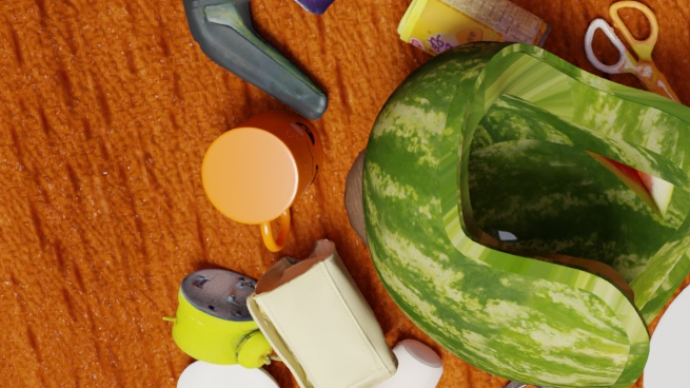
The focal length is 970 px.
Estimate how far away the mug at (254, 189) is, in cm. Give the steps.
Opposite edges: (286, 111), (234, 221)
True size ≈ 10.1 cm
Apparent size = √((286 − 234)² + (221 − 111)²) = 122 px
Depth = focal length × true size / apparent size = 970 × 10.1 / 122 = 80.3 cm
